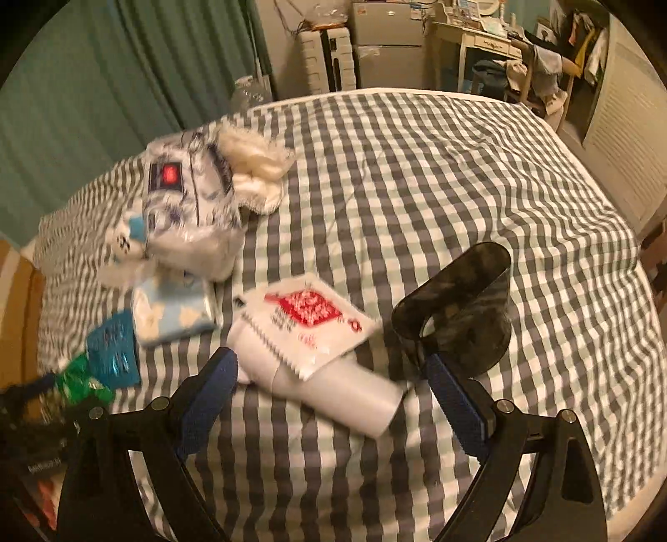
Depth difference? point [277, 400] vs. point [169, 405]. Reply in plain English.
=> Around 70 mm deeper.
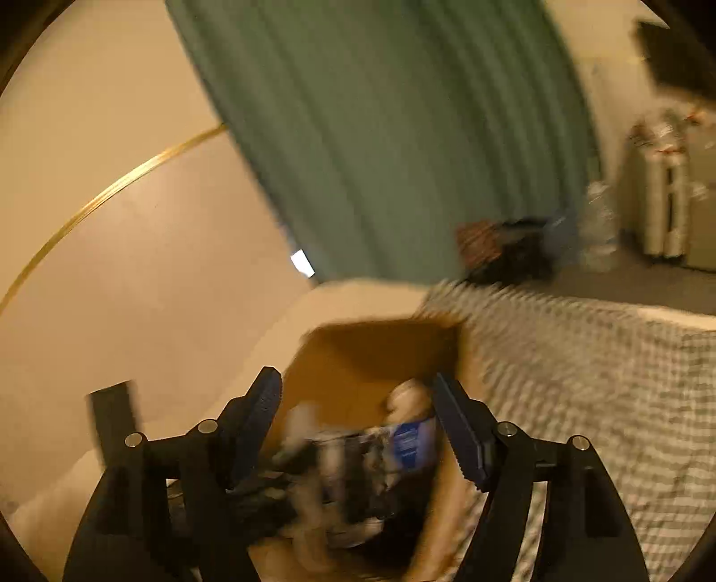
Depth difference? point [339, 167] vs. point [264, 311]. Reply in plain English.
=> Around 114 mm deeper.
